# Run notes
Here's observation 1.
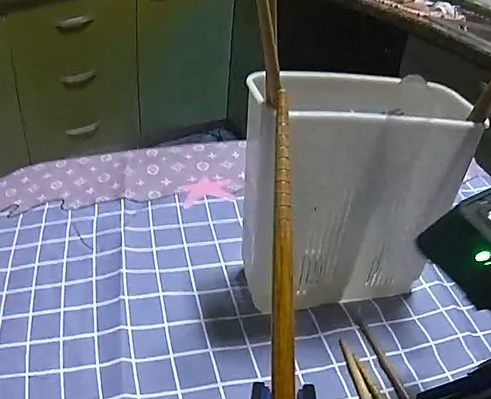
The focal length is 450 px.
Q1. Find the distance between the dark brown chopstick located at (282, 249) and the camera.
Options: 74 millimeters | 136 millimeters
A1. 136 millimeters

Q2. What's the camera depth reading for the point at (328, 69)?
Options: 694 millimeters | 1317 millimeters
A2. 1317 millimeters

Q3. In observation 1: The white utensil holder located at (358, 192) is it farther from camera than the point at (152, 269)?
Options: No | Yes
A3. No

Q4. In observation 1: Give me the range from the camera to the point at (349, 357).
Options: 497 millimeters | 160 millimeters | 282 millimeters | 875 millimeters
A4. 282 millimeters

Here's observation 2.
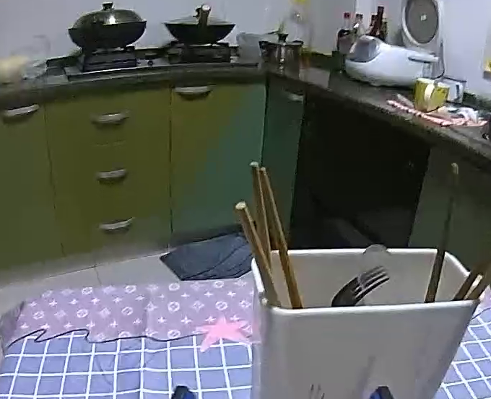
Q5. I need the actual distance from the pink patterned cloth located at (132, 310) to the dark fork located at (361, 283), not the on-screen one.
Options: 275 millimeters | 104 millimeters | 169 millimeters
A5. 275 millimeters

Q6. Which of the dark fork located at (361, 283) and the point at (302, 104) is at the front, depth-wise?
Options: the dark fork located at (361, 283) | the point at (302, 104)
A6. the dark fork located at (361, 283)

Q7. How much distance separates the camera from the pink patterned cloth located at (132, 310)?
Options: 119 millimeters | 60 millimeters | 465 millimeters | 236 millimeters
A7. 465 millimeters

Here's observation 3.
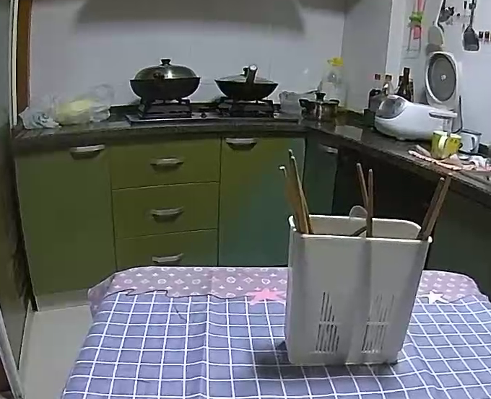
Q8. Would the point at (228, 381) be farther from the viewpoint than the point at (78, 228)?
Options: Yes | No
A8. No

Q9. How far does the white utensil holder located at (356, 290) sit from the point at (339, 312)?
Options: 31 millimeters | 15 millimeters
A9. 31 millimeters

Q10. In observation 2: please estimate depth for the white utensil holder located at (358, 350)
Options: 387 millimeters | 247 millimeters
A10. 247 millimeters

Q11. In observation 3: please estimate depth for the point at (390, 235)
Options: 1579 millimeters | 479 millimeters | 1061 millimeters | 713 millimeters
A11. 479 millimeters

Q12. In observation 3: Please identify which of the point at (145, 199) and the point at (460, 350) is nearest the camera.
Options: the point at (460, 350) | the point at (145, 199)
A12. the point at (460, 350)

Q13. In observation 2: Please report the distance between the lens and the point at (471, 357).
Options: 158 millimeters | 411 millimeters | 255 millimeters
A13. 411 millimeters

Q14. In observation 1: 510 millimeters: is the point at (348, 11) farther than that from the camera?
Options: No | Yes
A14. Yes

